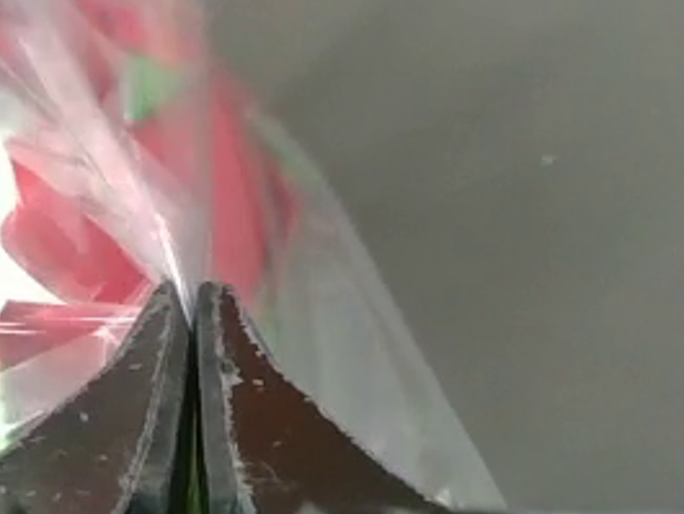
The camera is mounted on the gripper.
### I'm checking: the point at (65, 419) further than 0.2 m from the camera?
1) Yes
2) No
2)

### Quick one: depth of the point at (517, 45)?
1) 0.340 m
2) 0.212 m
1)

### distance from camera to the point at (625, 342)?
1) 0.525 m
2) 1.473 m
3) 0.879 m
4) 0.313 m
4)

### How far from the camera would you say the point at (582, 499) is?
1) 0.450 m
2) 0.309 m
2)

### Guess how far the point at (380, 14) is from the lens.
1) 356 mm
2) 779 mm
1)

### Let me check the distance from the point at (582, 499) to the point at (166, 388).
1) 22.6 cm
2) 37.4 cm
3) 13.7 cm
1)

